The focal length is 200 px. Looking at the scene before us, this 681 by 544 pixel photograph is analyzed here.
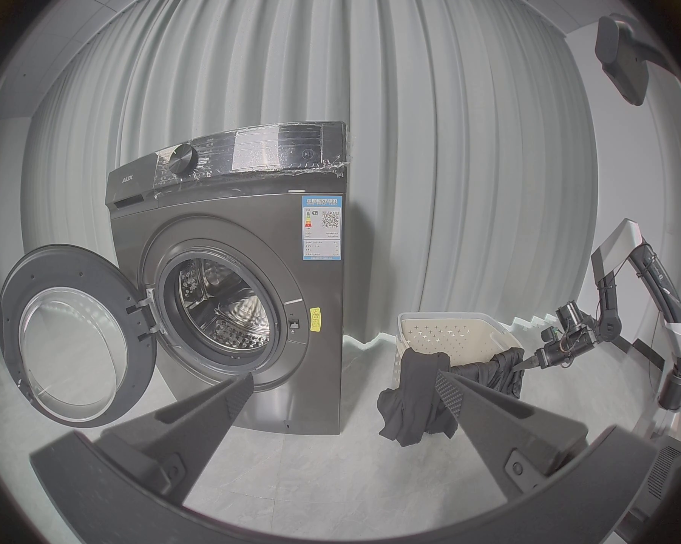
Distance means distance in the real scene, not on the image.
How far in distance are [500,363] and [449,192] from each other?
2.525ft

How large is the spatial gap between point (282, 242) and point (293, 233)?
25mm

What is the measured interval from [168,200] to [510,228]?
56.21 inches

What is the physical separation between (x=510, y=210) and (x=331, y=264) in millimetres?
1139

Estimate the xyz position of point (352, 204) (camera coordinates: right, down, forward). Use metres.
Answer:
(0.053, -0.307, 0.866)

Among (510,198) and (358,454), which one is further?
(510,198)

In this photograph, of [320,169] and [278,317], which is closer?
[320,169]

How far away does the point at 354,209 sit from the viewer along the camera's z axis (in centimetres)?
87.0

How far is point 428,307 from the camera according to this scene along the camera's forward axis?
3.367ft

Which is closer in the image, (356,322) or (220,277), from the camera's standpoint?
(220,277)

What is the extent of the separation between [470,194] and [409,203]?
360mm

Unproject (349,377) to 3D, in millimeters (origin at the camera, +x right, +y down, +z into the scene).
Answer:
(39, 470, 807)

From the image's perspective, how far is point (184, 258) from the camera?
343 mm

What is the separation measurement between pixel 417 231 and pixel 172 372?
110.5 cm

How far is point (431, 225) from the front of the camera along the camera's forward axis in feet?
2.848

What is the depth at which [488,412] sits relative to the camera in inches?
2.07

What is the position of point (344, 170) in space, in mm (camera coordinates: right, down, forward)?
(6, -165, 298)

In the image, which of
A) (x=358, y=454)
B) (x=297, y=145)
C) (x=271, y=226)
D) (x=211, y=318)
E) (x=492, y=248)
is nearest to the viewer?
(x=297, y=145)

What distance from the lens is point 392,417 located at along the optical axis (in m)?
0.457

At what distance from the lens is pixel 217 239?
0.340 meters

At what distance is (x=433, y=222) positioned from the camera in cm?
91.5

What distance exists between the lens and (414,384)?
0.431 meters

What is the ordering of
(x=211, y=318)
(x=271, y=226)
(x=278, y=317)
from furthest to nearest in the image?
1. (x=211, y=318)
2. (x=278, y=317)
3. (x=271, y=226)
